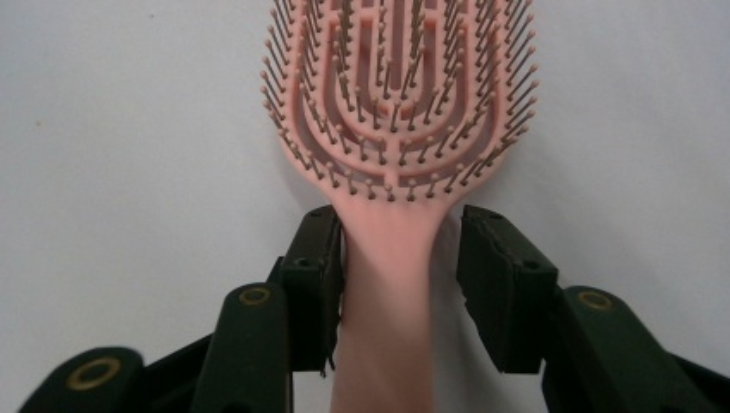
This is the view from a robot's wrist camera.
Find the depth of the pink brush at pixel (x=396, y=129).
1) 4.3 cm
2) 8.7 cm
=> 2)
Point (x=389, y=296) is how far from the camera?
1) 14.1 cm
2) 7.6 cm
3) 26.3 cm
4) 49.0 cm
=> 2)
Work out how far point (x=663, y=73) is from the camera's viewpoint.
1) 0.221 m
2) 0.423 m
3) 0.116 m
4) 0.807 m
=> 3)
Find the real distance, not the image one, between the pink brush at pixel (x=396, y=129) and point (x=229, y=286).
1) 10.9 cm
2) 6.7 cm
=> 2)
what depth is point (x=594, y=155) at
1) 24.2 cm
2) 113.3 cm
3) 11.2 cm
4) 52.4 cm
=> 3)
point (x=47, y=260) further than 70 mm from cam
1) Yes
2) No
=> 1)
